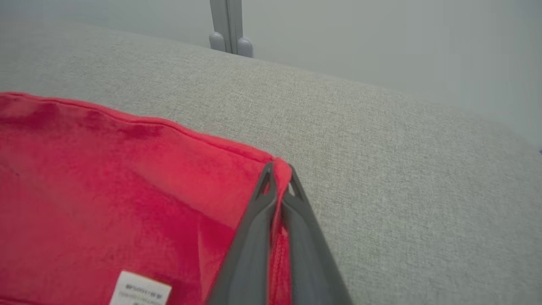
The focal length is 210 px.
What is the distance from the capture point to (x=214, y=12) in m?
0.500

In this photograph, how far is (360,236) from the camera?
0.485ft

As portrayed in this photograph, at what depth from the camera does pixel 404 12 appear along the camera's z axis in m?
0.409

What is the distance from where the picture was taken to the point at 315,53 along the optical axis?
0.522 meters

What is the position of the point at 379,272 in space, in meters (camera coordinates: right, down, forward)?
(0.072, 0.080, 0.136)

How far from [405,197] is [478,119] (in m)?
0.193

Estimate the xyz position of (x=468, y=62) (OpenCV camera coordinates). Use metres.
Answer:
(0.444, -0.201, 0.449)

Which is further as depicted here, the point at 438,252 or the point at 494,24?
the point at 494,24

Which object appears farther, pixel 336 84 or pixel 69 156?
pixel 336 84

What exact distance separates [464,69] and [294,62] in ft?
1.305

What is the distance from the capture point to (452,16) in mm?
393

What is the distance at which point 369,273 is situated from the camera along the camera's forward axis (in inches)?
5.31

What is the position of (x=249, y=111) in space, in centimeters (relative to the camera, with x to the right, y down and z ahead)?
(-2.1, -3.9, 20.6)

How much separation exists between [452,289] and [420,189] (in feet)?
0.240

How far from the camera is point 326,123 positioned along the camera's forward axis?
209 mm

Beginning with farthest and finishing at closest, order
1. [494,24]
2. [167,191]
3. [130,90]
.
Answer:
[494,24]
[130,90]
[167,191]

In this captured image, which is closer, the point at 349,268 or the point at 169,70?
the point at 349,268

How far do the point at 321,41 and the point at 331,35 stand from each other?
2.7 centimetres

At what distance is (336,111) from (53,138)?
0.251 metres

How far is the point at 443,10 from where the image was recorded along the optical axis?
39.0 cm

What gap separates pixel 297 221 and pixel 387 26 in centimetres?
52.6

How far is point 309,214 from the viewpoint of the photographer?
0.238ft

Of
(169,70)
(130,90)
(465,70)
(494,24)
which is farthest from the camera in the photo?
(465,70)
